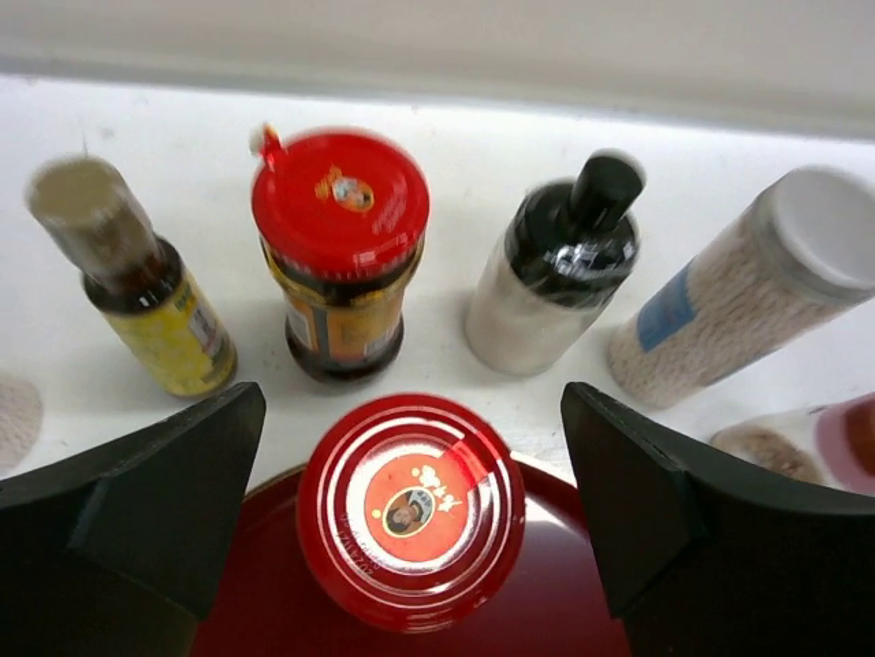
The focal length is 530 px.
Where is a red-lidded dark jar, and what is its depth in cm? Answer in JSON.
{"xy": [412, 496], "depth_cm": 15.3}
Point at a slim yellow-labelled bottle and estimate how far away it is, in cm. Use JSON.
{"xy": [138, 281], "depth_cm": 19.4}
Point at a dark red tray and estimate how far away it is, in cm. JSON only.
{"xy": [271, 612], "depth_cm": 25.3}
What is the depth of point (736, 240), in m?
0.228
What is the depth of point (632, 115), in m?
0.443
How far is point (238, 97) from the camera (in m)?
0.384
